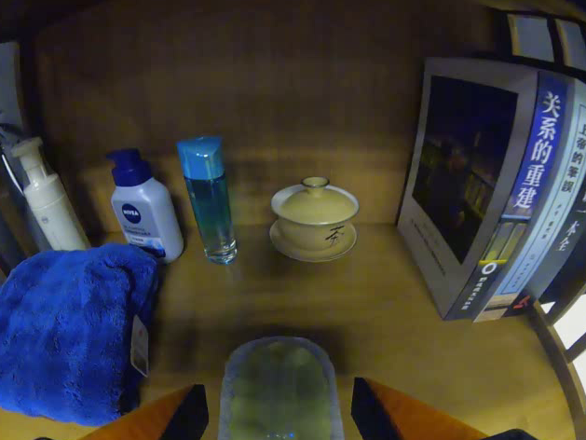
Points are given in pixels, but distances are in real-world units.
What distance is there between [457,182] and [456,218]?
0.033 meters

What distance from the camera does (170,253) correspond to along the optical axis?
29.5 cm

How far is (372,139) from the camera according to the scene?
12.12 inches

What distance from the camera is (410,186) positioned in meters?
0.303

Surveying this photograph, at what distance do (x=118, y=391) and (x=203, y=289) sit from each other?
0.451ft

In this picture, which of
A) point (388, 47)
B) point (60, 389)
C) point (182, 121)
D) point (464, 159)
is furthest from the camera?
point (182, 121)

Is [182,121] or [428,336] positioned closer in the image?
[428,336]

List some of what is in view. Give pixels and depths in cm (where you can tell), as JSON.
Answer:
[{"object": "clear oval tray", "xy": [280, 415]}, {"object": "pump bottle", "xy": [49, 196], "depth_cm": 24.9}, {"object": "lidded tea bowl", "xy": [315, 219], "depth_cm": 27.8}, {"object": "tabletop", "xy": [382, 314], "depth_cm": 22.8}, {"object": "folded blue towel", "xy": [63, 333], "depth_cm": 14.6}, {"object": "tall blue bottle", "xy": [210, 199], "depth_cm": 25.6}]

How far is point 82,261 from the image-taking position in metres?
0.202

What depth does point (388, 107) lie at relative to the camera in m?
0.285

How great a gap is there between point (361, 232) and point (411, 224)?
0.061 metres

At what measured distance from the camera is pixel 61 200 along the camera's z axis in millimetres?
267

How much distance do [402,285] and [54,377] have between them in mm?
296

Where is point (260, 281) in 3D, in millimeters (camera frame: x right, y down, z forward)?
(-30, 64, 271)

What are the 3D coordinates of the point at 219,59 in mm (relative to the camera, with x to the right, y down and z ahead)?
(-71, -193, 259)

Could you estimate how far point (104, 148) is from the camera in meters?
0.308

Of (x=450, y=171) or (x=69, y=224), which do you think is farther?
(x=69, y=224)

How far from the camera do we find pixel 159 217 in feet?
0.902
